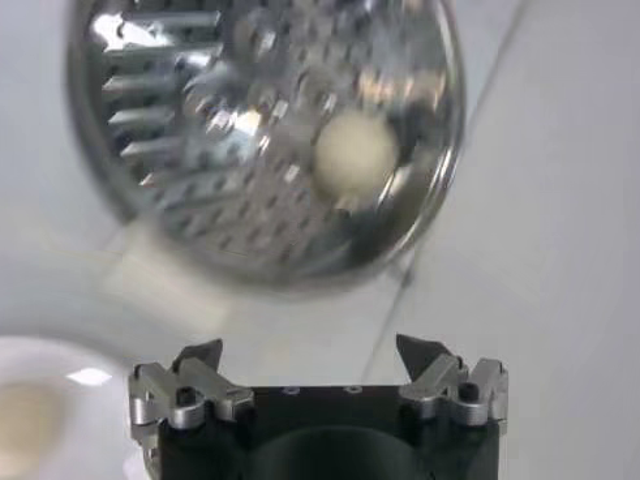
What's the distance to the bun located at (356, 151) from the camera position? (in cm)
34.3

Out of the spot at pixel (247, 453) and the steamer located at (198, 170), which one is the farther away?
steamer located at (198, 170)

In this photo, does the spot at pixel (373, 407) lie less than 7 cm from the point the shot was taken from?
No.

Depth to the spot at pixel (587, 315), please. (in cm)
58.0

